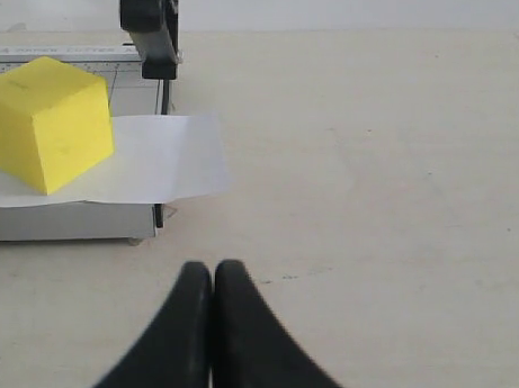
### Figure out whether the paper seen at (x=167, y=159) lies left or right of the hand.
left

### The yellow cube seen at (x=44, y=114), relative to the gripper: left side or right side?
left

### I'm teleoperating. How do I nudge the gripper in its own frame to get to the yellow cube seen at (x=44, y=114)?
9.9 cm left, 2.2 cm down, 22.2 cm forward

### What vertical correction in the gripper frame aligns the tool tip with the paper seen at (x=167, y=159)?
6.9 cm down

